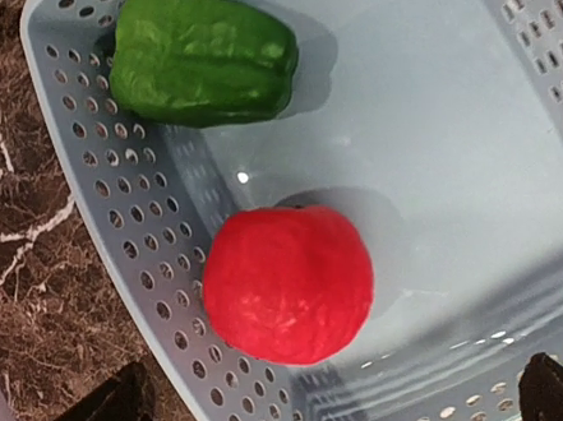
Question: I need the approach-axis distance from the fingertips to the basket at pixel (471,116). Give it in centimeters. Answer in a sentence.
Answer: The remaining forward travel before the fingers are even with the basket at pixel (471,116) is 14 centimeters.

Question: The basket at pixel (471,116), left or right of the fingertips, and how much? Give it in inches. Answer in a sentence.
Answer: Compared with the fingertips, the basket at pixel (471,116) sits off to the side by 3 inches right.

